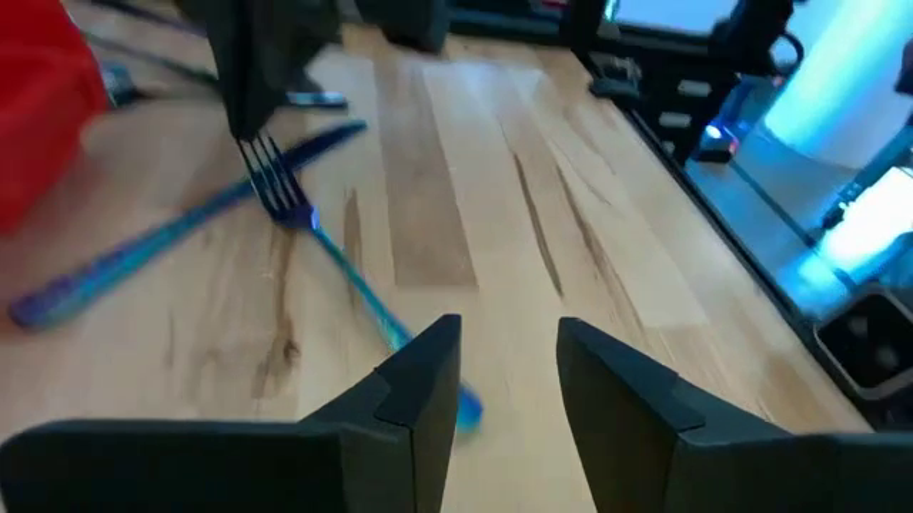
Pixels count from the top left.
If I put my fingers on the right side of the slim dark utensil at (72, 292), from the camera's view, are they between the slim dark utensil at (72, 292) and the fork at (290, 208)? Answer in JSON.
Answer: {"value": "yes"}
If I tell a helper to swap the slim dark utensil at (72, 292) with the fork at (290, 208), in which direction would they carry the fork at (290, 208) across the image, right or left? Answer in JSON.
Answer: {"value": "left"}
